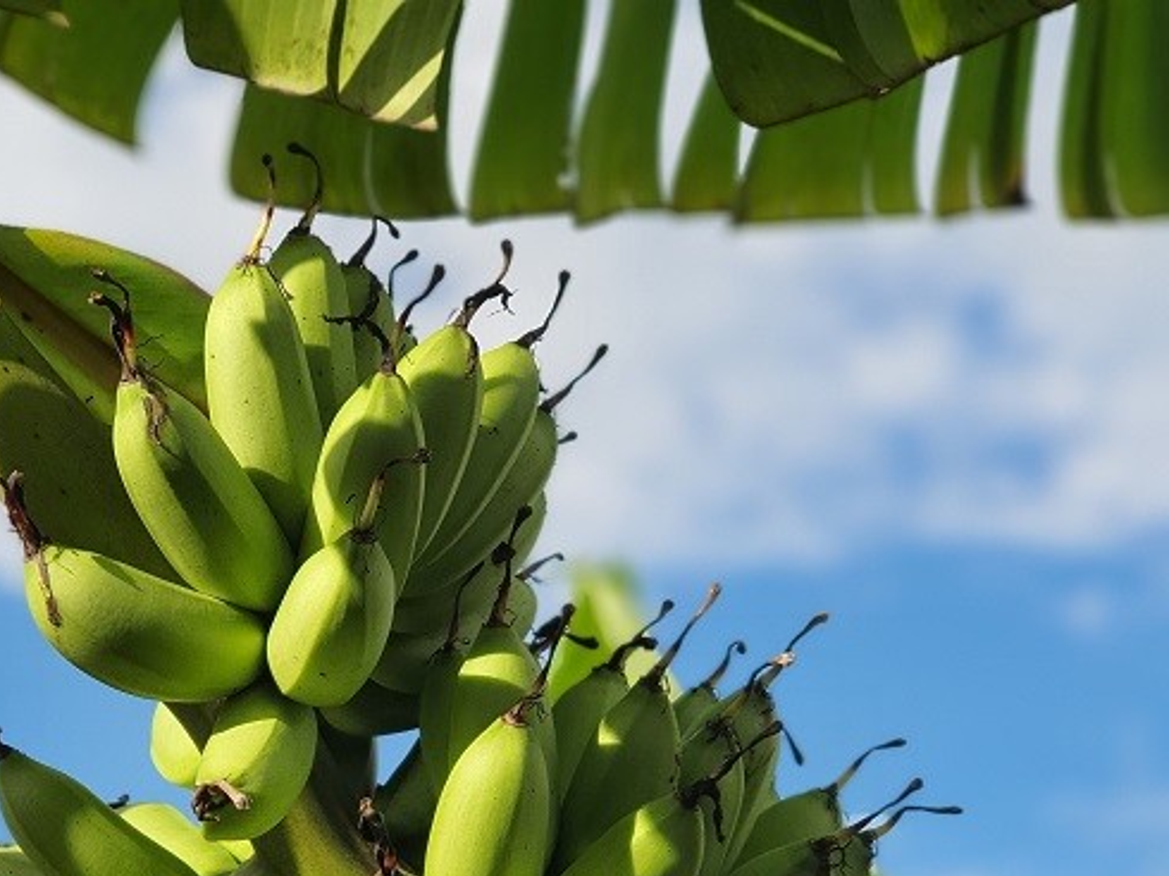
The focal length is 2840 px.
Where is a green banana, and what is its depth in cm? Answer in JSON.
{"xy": [263, 385], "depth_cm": 103.6}
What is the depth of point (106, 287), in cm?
109.2
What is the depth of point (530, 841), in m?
0.998
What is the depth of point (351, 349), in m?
1.092
